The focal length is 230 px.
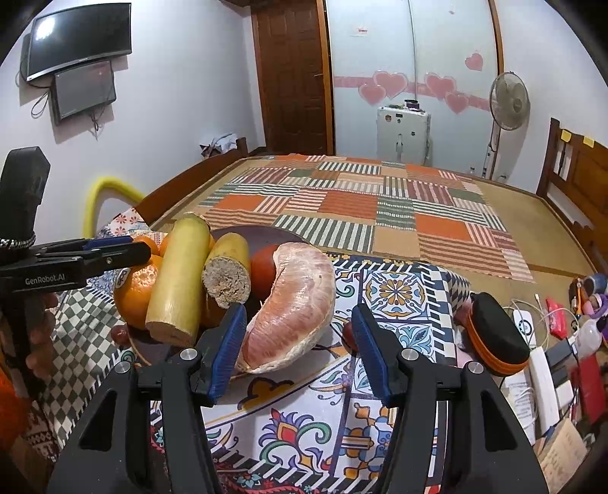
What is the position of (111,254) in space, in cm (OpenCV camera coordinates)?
(-13.6, 0.2, 13.3)

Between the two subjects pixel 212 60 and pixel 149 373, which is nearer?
pixel 149 373

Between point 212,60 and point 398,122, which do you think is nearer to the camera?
point 398,122

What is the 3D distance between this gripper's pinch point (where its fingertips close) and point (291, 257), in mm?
51

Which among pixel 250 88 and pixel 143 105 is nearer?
pixel 143 105

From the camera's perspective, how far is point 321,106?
7.239 ft

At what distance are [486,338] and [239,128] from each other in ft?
8.723

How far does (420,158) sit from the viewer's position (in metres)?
1.384

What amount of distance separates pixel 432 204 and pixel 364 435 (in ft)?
2.633

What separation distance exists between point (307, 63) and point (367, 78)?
2.950ft

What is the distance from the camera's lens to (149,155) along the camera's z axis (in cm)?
127.1

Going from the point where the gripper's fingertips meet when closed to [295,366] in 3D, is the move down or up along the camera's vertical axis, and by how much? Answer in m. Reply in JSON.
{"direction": "down", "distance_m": 0.048}

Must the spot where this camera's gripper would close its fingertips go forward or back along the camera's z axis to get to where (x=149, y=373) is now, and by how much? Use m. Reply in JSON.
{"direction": "back", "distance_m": 0.064}

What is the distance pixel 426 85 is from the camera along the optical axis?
4.255ft

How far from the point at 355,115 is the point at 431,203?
137.2cm

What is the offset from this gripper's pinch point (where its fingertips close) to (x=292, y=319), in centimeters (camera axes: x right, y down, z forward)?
(-0.3, 0.2, 0.5)

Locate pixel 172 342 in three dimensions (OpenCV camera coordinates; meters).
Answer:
(-0.082, 0.059, 0.131)

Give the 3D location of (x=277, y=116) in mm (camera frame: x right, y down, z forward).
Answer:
(-225, -1602, 2430)

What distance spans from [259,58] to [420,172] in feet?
7.683

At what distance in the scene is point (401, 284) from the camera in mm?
215

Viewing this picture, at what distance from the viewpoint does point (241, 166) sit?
1190mm

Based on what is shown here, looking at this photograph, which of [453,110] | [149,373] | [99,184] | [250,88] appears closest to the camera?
[149,373]

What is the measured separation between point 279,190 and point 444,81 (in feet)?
5.569

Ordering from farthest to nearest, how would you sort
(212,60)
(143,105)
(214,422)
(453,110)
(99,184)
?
(212,60), (453,110), (143,105), (99,184), (214,422)

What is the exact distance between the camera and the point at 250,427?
0.405ft

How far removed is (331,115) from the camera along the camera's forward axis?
5.637ft

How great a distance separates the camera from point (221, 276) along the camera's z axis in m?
0.143
